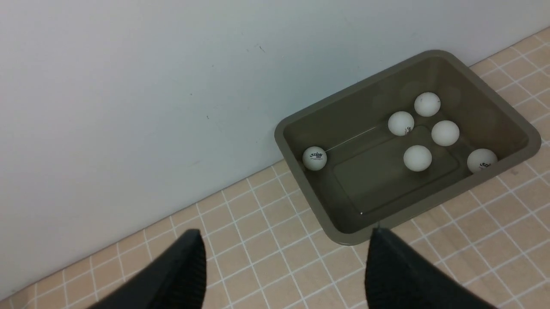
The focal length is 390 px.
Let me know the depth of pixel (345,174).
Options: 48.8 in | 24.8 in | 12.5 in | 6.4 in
24.8 in
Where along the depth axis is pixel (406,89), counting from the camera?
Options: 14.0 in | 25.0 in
25.0 in
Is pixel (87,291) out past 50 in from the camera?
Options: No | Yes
No
